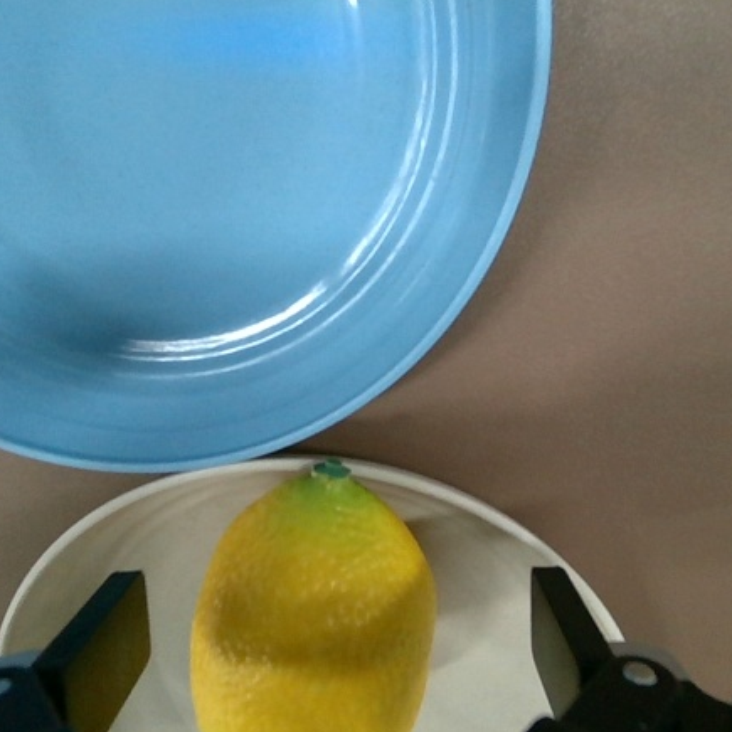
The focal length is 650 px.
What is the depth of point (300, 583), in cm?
14.7
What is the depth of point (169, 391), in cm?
16.9
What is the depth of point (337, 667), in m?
0.143
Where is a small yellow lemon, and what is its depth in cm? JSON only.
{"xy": [313, 615], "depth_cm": 14.4}
